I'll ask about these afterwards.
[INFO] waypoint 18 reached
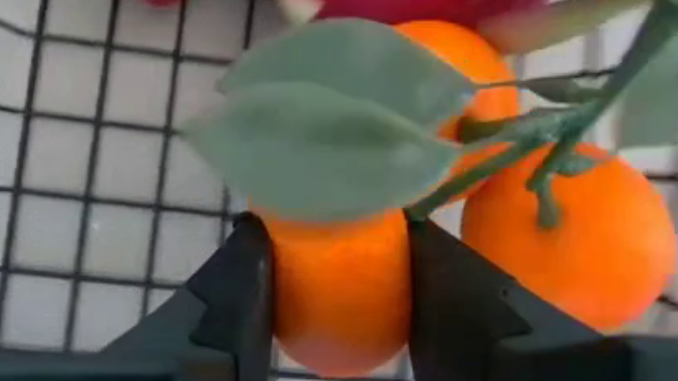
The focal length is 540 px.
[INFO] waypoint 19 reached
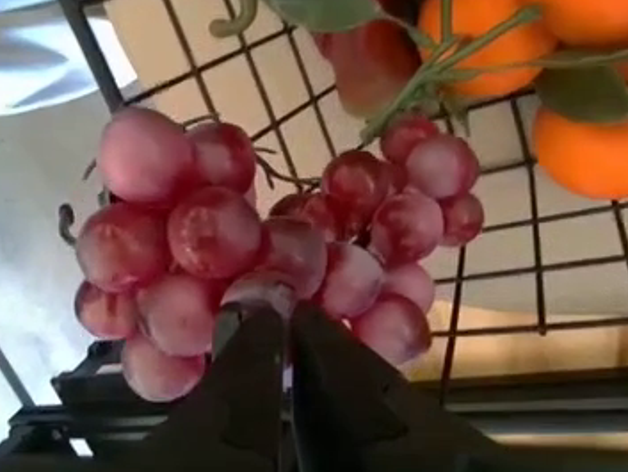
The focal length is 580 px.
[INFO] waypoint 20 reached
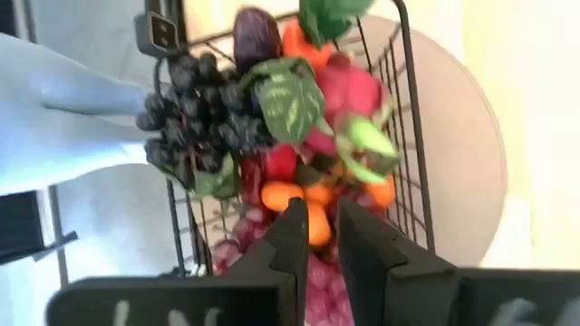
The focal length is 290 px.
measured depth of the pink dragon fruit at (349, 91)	0.244 m
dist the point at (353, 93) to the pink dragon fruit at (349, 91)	0.004 m
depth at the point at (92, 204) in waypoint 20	1.463 m
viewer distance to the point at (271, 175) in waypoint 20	0.302 m
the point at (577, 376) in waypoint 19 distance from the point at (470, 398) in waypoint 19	0.046 m
